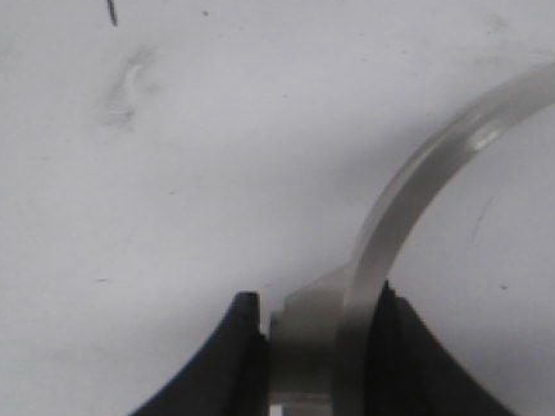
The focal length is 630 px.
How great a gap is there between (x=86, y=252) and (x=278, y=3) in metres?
0.111

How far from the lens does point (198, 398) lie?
8.5 cm

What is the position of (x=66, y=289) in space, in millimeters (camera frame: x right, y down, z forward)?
(-73, 29, 227)

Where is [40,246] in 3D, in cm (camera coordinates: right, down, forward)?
(-8.2, 1.3, 22.8)

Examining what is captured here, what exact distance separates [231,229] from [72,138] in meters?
0.064

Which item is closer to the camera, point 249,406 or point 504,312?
point 249,406

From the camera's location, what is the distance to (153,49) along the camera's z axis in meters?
0.226

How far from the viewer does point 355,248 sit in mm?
127

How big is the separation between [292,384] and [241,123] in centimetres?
11.9

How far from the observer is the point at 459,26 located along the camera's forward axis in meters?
0.218

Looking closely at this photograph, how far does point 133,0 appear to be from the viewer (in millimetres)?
227

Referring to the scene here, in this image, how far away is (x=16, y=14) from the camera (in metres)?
0.230

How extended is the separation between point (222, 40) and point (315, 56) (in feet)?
0.110

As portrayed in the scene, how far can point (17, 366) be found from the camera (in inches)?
8.97

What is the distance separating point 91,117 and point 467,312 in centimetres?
14.8

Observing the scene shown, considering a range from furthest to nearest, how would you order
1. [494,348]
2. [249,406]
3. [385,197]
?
[494,348], [385,197], [249,406]

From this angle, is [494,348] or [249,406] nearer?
[249,406]

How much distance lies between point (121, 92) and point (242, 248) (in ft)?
0.229

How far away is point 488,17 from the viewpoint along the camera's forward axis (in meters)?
0.218

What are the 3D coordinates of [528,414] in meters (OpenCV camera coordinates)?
(0.086, 0.071, 0.213)

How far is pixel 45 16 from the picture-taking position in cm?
22.9

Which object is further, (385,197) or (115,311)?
(115,311)

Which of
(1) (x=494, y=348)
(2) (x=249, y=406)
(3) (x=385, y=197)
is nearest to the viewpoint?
(2) (x=249, y=406)
